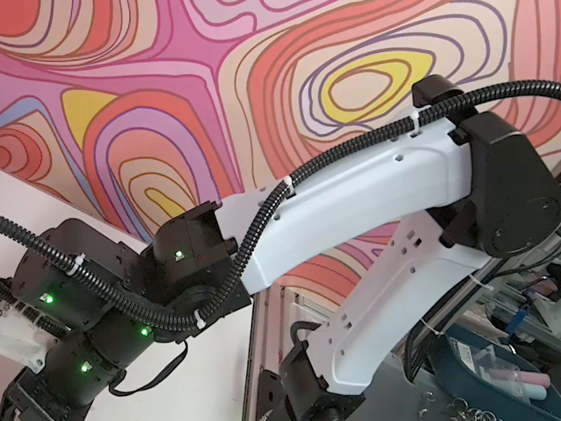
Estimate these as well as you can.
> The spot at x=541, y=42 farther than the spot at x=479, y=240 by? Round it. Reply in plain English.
By about 27 centimeters.
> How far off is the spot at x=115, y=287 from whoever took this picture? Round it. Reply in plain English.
Maybe 32 centimeters.
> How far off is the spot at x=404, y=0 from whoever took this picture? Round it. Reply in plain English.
About 65 centimeters.
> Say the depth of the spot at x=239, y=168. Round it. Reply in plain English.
Estimated at 76 centimeters.
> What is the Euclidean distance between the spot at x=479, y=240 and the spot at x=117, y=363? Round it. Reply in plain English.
Looks like 31 centimeters.
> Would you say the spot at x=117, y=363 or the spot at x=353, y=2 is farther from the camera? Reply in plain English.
The spot at x=353, y=2 is the more distant one.
